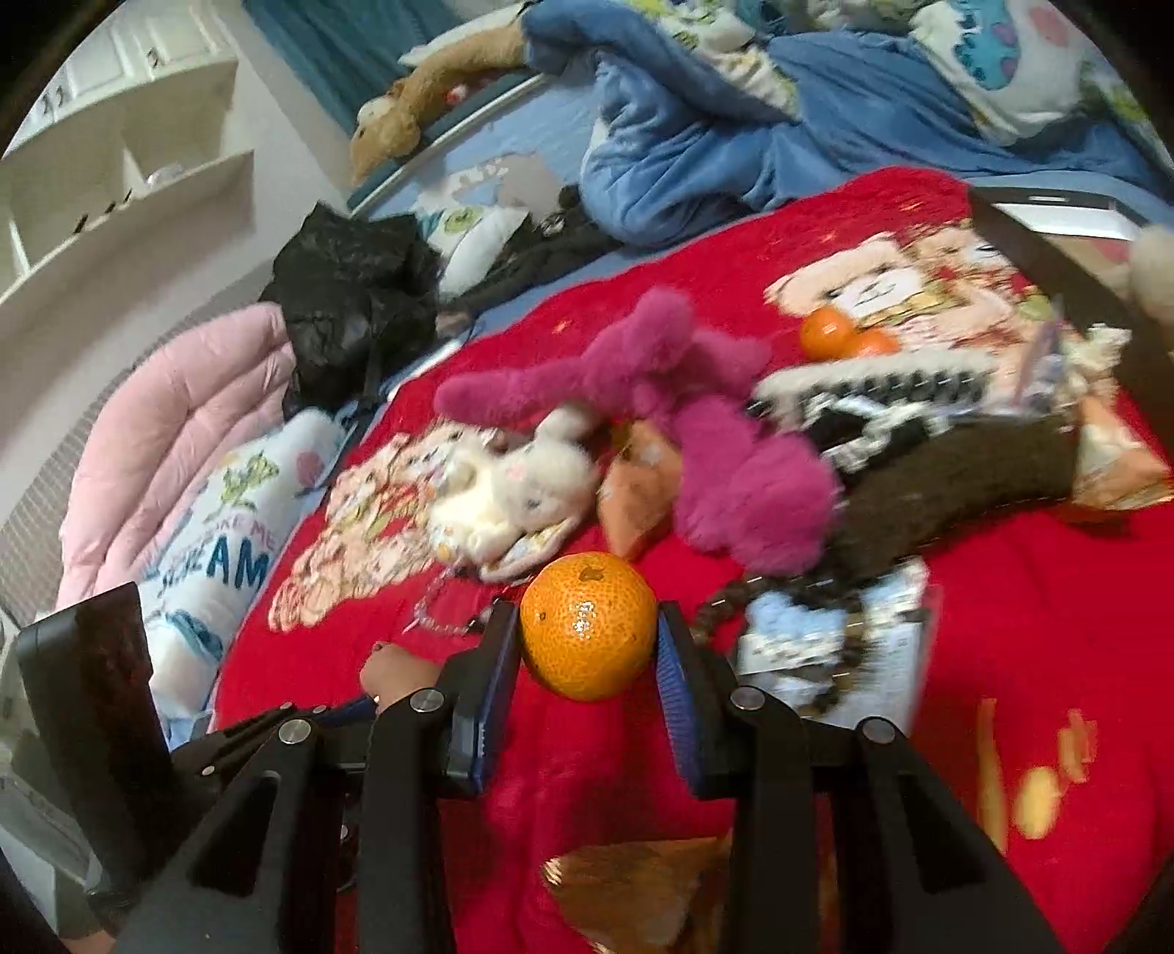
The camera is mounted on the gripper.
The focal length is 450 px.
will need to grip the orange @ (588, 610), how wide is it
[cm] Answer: 3.3 cm
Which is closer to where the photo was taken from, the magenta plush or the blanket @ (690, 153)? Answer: the magenta plush
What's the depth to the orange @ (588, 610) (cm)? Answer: 10.2 cm
